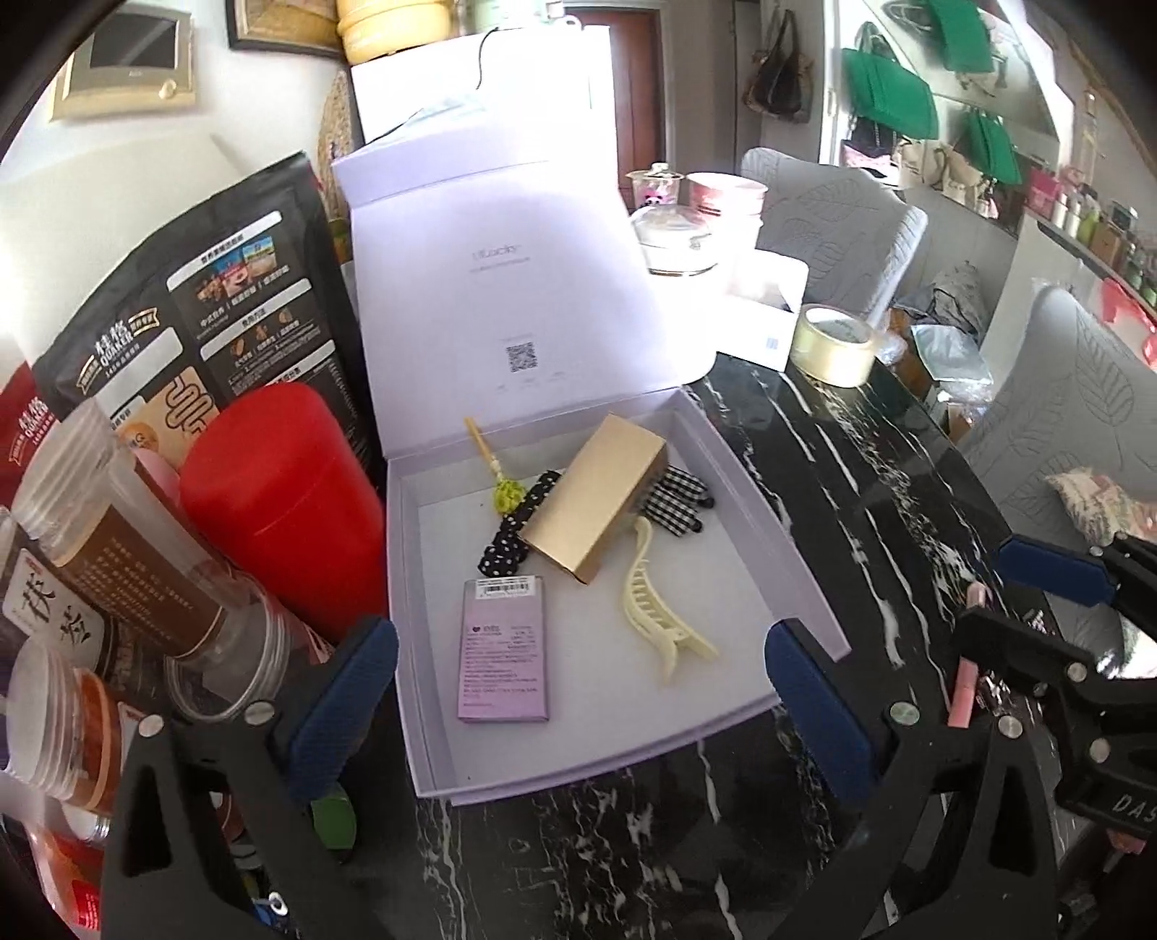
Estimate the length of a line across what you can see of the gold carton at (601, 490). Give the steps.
Actual span ≈ 9.8 cm
Edges: (553, 560), (645, 429)
Apparent span = √((645 − 553)² + (560 − 429)²) = 160 px
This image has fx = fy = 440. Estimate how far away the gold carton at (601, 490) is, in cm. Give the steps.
Distance = focal length × actual span ÷ apparent span = 440 × 9.8 ÷ 160 = 26.9 cm
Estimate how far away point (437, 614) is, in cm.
27.3
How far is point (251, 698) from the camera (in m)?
0.139
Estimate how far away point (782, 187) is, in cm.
59.7
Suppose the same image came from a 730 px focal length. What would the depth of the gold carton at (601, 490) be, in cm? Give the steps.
Distance = focal length × actual span ÷ apparent span = 730 × 9.8 ÷ 160 = 44.7 cm
